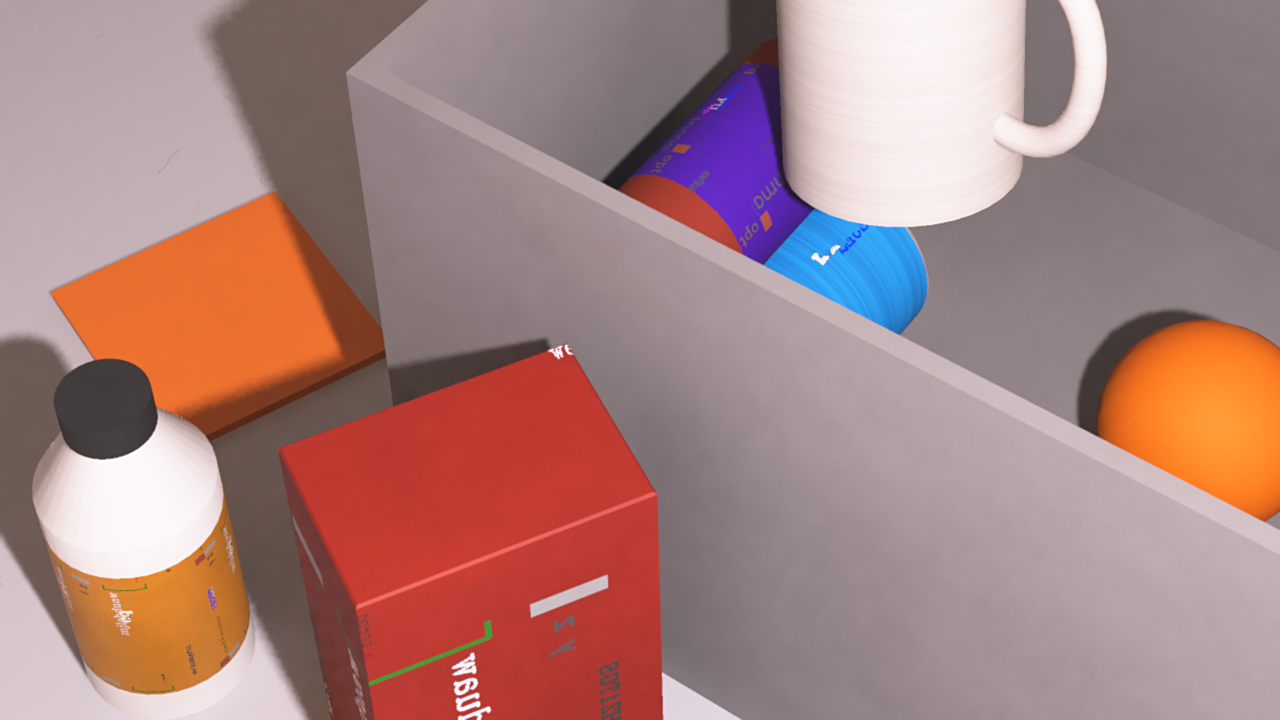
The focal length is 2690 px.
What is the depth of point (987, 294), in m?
1.025
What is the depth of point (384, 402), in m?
1.001
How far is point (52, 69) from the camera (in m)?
1.122
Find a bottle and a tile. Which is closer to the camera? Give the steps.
Bottle: at (142, 546), depth ≈ 84.1 cm
Tile: at (227, 317), depth ≈ 102.4 cm
Depths: 84.1 < 102.4
Answer: bottle
